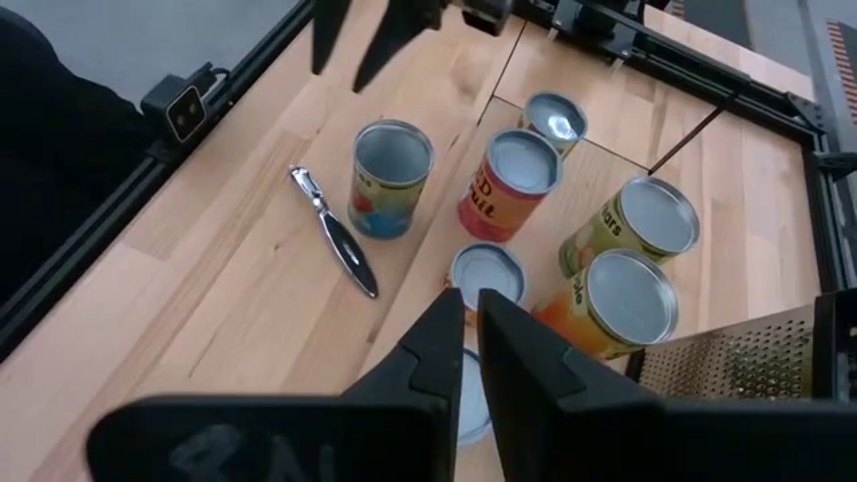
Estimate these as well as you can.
**Gripper needs to face the silver-topped can @ column 552, row 118. What's the shift across and up/down, in m? Answer in JSON. Count right and down as positive.**
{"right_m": 0.110, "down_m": -0.019}

**How far should the hand move laterally to line up with the pale-blue-topped can @ column 394, row 153, in m? Answer in JSON. Positive means right.**
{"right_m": -0.037}

**How far forward until the jaws are level with the pale-blue-topped can @ column 394, row 153, in m? Answer in JSON.**
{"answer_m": 0.264}

